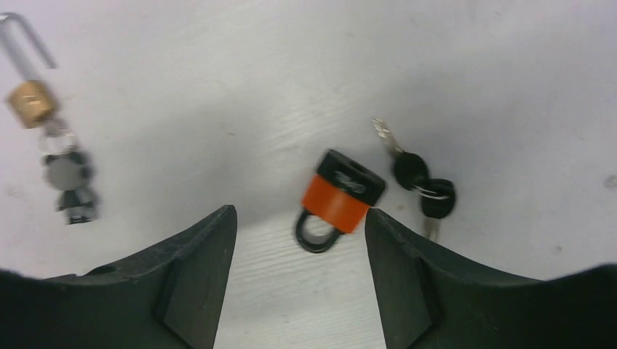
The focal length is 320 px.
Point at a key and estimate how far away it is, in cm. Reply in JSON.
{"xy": [438, 193], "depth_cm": 20.5}
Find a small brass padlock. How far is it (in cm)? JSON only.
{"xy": [30, 99], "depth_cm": 23.9}
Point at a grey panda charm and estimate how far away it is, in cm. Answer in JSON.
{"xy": [69, 171], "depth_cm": 24.3}
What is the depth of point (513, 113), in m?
0.199
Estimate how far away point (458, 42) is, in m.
0.197
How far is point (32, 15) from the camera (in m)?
0.239
